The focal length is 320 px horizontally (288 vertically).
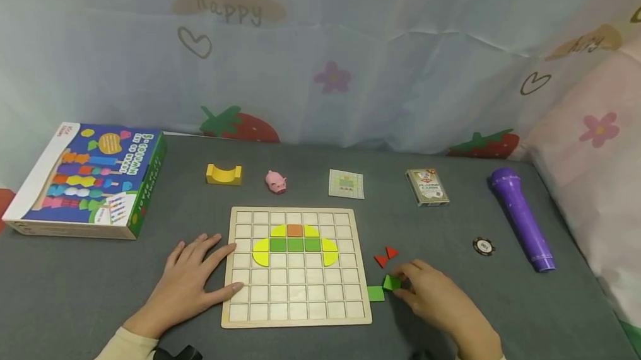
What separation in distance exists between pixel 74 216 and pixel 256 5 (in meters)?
0.424

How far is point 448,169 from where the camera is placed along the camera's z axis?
732 mm

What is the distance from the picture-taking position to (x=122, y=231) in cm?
46.9

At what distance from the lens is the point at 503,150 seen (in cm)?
77.9

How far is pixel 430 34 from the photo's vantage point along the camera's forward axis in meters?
0.553

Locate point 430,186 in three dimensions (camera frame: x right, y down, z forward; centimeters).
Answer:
(21.8, 1.6, 65.8)

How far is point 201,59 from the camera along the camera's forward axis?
53.1 cm

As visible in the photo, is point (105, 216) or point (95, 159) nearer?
point (105, 216)

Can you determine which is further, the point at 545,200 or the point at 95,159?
the point at 545,200

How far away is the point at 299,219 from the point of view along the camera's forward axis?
576 millimetres

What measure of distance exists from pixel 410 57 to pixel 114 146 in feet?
1.775

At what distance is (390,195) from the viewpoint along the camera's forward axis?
648 millimetres

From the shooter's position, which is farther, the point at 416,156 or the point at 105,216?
the point at 416,156

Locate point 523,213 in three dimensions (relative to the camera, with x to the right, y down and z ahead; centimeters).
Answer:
(38.4, 7.2, 63.3)

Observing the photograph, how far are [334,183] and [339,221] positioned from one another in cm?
9.4

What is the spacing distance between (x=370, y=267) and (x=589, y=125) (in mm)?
520

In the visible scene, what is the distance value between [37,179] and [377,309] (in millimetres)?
575

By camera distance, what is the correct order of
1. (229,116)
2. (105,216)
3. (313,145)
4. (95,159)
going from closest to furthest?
(105,216) < (95,159) < (229,116) < (313,145)

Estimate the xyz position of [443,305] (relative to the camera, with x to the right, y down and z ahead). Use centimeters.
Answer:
(15.9, 18.0, 41.8)

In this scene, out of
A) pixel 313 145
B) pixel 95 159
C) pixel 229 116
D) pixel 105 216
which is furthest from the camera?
pixel 313 145

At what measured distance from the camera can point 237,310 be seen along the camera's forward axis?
45.7 cm

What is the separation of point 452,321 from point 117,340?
1.343ft

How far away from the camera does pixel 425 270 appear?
1.516 feet
